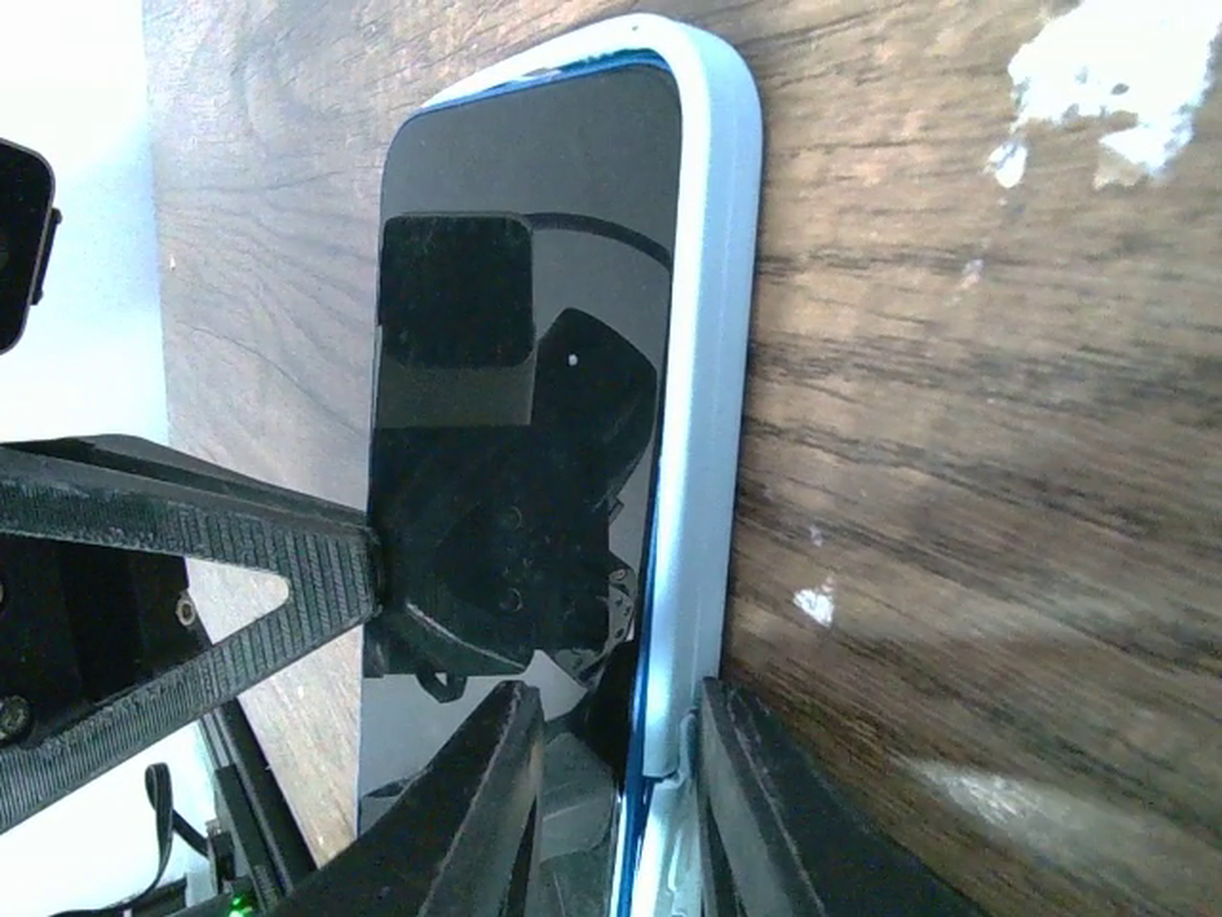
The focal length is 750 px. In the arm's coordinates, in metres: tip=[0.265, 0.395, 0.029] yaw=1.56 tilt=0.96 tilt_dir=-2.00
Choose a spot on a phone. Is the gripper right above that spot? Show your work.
Phone: pixel (569, 195)
Where the gripper would land: (619, 727)
Gap right in the image ≈ -0.009 m
Gap up in the image ≈ 0.067 m
Image right, in the arm's axes = (cos(yaw), sin(yaw)) = (cos(1.56), sin(1.56)) = (0.011, 1.000)
Image up, in the arm's axes = (-sin(yaw), cos(yaw)) = (-1.000, 0.011)
Move = gap right × image right + gap up × image up = -0.009 × (0.011, 1.000) + 0.067 × (-1.000, 0.011) = (-0.067, -0.008) m
Goal = tip + move = (0.265, 0.395) + (-0.067, -0.008) = (0.198, 0.387) m
Distance to move = √((-0.067)² + (-0.008)²) = 0.067 m
Lined up (within 0.02 m)? 0.067 ≥ 0.02, so no
